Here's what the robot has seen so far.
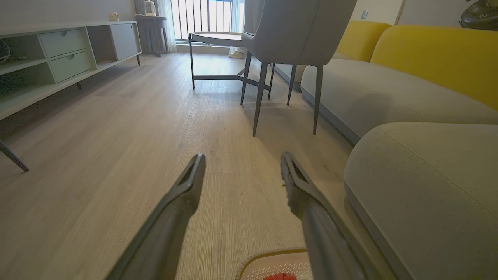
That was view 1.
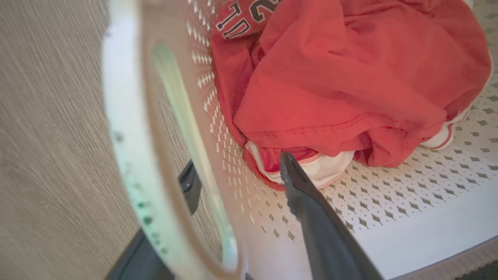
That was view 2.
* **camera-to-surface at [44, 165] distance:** 0.2 m
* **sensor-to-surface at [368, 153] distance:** 0.2 m
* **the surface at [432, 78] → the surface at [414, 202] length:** 0.1 m
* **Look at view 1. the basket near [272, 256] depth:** 0.4 m
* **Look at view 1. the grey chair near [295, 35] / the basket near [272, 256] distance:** 0.9 m
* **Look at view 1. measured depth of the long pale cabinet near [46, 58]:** 1.1 m
